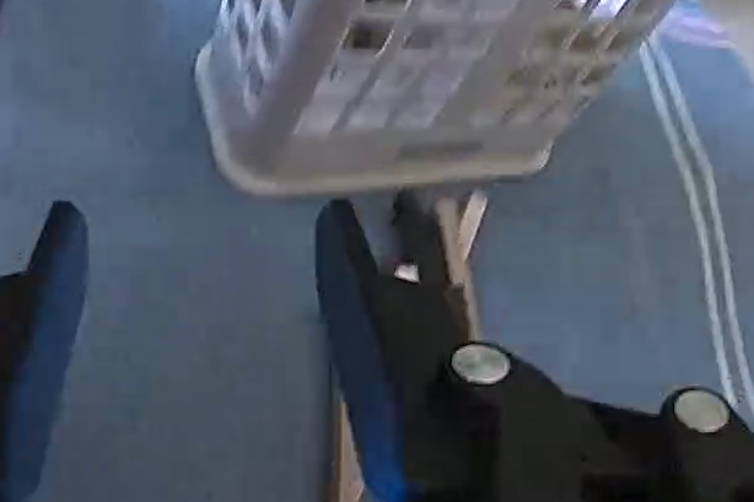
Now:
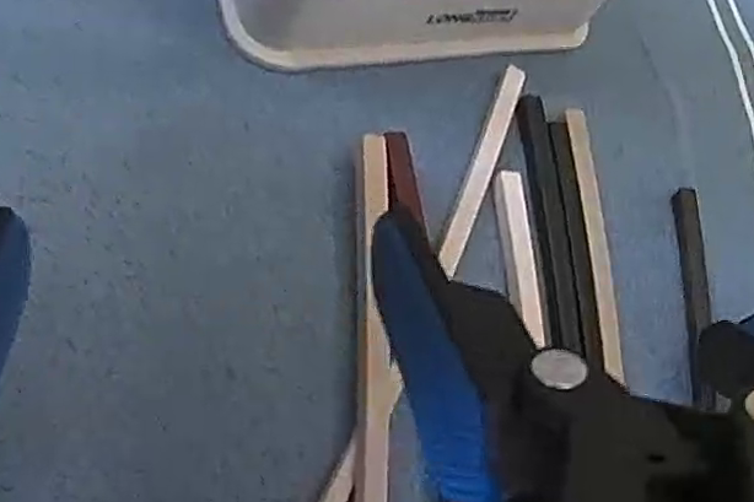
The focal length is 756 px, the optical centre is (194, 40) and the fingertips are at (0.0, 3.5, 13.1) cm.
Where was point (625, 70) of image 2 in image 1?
[583, 196]
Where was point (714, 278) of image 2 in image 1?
[658, 378]
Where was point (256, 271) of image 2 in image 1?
[242, 373]
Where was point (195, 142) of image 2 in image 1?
[187, 258]
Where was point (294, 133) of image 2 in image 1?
[277, 250]
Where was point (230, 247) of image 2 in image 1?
[220, 351]
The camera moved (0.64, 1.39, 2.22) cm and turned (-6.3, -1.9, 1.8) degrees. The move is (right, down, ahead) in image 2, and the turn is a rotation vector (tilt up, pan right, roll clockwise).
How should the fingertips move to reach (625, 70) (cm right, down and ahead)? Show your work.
Same point in image 1: (583, 196)
Lens distortion: too large to triangulate
Estimated depth ≈ 23.4 cm
Right of the camera ≈ 15.1 cm
Down from the camera ≈ 1.1 cm
From the fingertips = (right, down, depth) − fingertips = (15.1, 1.1, 23.4) − (0.0, 3.5, 13.1) = (15.1, -2.4, 10.3) cm
Between the fingers? no
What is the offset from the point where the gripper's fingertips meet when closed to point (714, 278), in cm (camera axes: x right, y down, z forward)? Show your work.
Same point in image 1: (658, 378)
Lens distortion: noticeable, but triangulation still works here
Corrected for the turn = (658, 378) rotated by (6.3, 1.9, -1.8) degrees = (682, 274)
Parallax in x = 682 − 714 = -32 px
Pixels from centre = 682 − 194 = 488 px
Depth = (focal length × move right − pixels from centre × move ahead) / parallax = (756 × 0.64 − 488 × 2.22) / (-32) = (483.84 − 1083.36) / (-32) = -599.52 / (-32) = 18.7 cm
Right of the camera ≈ 16.3 cm
Down from the camera ≈ 7.4 cm
From the fingertips = (right, down, depth) − fingertips = (16.3, 7.4, 18.7) − (0.0, 3.5, 13.1) = (16.3, 3.9, 5.6) cm
Between the fingers? no
